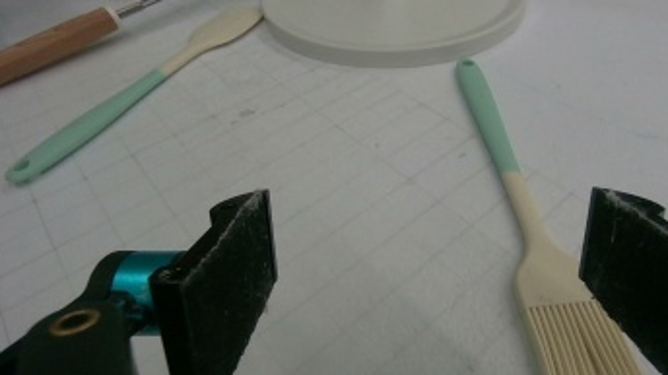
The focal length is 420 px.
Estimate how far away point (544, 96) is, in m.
0.24
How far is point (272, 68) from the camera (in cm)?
27.6
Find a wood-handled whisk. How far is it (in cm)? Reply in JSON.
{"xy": [63, 39], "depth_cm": 28.3}
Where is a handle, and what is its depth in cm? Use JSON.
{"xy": [94, 121], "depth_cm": 23.4}
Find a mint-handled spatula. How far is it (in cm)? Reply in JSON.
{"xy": [237, 18], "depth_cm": 32.2}
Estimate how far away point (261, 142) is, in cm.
22.5
